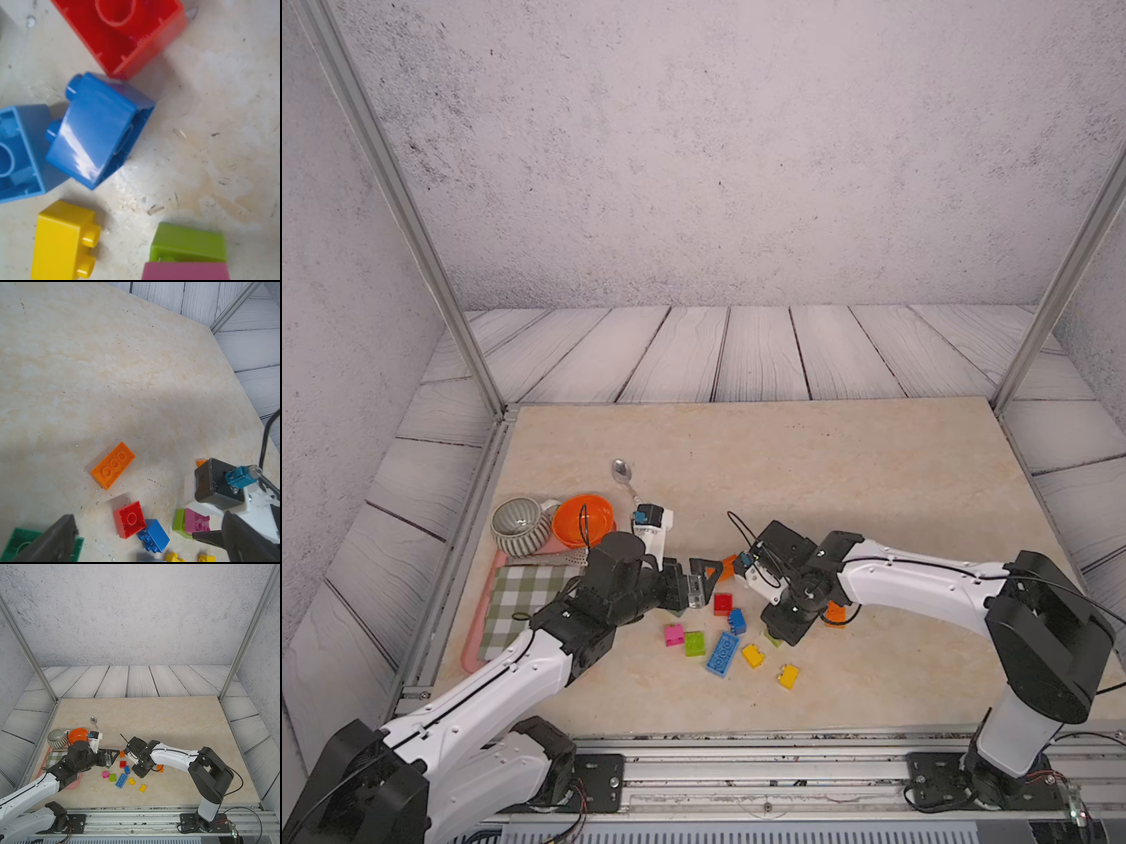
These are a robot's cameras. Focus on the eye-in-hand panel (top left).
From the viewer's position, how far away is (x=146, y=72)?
108 mm

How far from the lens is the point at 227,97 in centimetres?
10.1

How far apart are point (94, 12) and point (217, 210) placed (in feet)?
0.287

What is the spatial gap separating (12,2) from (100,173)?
79mm

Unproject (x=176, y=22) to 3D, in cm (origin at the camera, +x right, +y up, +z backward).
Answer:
(1.3, 3.5, -8.4)

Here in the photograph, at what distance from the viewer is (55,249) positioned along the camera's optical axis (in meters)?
0.117

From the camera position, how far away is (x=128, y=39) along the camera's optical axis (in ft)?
0.319

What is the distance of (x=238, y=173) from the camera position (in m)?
0.104

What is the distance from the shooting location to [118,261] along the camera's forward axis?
0.127 m

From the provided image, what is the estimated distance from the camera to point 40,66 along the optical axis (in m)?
0.121

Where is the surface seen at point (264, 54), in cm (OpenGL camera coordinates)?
(4.9, 3.1, -9.4)

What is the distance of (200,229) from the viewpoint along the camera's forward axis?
0.370 feet

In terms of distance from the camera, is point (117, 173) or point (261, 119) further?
point (117, 173)

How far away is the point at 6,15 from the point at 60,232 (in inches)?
3.45

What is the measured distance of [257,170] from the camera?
4.01 inches

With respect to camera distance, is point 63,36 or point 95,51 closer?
point 95,51

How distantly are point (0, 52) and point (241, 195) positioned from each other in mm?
120

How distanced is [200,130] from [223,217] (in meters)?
0.039

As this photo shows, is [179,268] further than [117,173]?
No

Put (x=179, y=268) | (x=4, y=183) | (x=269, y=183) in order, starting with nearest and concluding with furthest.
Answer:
(x=179, y=268) → (x=269, y=183) → (x=4, y=183)

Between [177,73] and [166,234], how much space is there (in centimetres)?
6.3

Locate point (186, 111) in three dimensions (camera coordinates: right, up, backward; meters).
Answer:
(0.020, 0.011, -0.106)

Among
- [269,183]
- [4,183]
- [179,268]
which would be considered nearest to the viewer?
[179,268]
